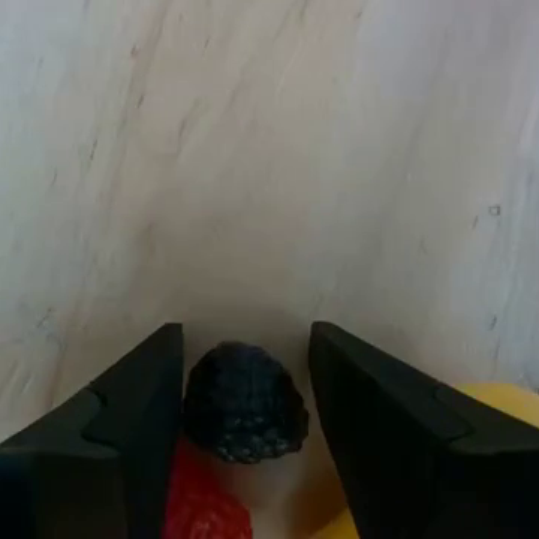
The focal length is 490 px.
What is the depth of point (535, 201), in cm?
11.1
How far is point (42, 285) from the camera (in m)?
0.11
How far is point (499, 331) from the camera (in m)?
0.11
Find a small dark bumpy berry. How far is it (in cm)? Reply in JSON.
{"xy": [244, 410], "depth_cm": 9.5}
